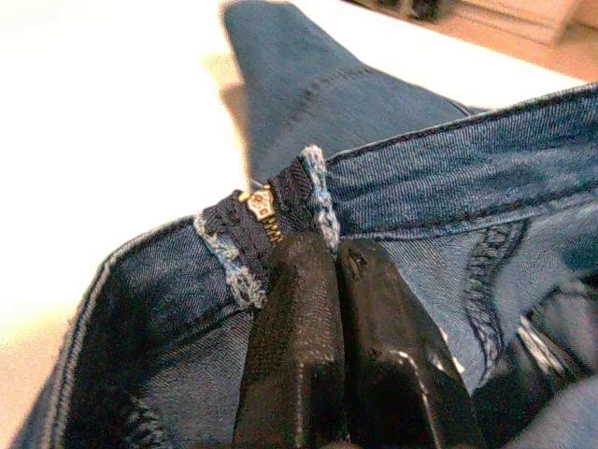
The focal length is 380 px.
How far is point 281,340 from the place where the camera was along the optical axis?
0.182 ft

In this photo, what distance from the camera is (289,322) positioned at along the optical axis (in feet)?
0.188

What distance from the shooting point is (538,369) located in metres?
0.113

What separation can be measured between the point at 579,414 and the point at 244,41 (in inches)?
7.51

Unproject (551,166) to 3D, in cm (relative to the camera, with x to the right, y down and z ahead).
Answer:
(7.0, -1.7, 10.5)

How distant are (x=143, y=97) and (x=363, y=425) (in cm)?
25.8

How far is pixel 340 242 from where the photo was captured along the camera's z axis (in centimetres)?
8.4

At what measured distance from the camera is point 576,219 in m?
0.111

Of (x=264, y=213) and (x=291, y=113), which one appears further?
(x=291, y=113)

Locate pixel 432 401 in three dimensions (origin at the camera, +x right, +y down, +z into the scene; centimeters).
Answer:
(1.7, 2.3, 5.1)

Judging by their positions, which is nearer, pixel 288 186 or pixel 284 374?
pixel 284 374

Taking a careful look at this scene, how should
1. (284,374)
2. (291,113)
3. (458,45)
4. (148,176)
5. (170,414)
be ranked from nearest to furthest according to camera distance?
(284,374), (170,414), (291,113), (148,176), (458,45)

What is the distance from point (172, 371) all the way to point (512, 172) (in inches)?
4.13

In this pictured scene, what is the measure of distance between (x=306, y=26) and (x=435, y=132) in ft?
0.338

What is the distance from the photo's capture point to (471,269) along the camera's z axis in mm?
110

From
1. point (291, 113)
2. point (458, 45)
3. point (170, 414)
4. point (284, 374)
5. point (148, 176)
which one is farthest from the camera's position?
point (458, 45)

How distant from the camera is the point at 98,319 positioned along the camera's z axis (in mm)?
80

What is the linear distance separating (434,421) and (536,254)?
86 mm

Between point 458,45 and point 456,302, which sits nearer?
point 456,302

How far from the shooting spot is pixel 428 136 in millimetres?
101

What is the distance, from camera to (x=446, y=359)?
57 millimetres

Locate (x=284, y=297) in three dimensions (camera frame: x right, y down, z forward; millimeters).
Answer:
(-3, 11, 62)

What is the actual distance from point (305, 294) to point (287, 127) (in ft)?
0.334
